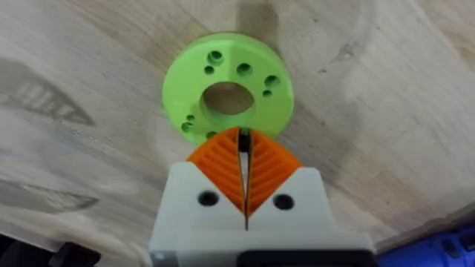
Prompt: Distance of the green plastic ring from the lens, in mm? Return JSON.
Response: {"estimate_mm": 165}

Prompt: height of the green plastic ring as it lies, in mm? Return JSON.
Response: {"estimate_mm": 30}

